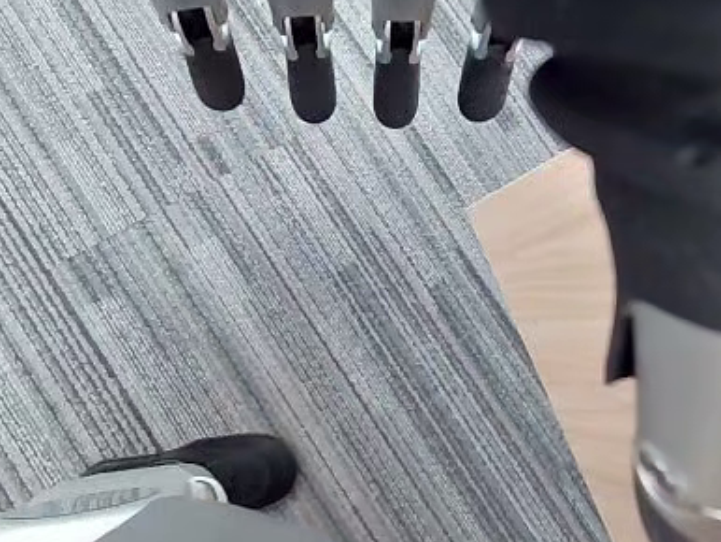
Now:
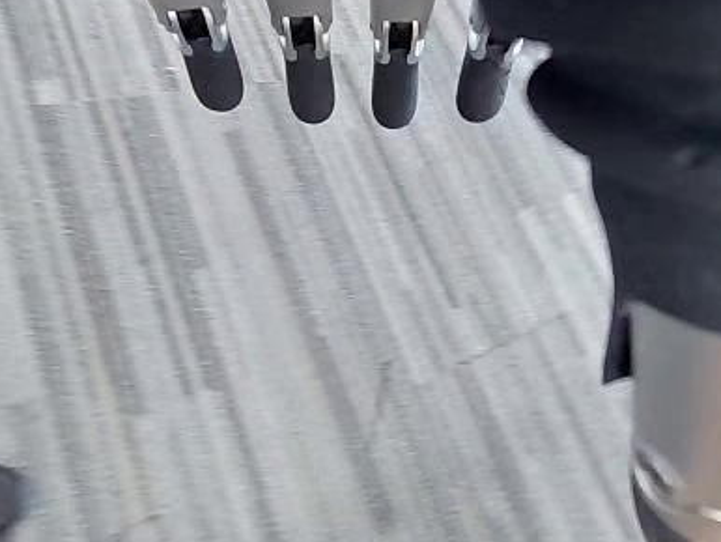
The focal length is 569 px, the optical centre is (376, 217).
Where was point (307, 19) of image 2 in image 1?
on the gripper
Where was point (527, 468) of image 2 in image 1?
hidden
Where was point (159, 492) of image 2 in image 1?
hidden
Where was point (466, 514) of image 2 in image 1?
hidden
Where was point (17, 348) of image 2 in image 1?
out of view
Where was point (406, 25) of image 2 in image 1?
on the gripper
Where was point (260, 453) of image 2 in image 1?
hidden
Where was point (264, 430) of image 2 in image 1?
hidden
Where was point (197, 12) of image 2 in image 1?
on the gripper
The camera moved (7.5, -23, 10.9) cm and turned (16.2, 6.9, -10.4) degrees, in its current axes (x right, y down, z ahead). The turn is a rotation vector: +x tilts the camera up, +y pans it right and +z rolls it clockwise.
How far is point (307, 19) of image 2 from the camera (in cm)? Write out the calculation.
In image 1: it moves with the camera, so can't triangulate
Estimated depth ~ 14.9 cm
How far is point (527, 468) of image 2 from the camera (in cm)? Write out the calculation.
In image 1: hidden, so can't triangulate
Estimated depth ~ 72.3 cm
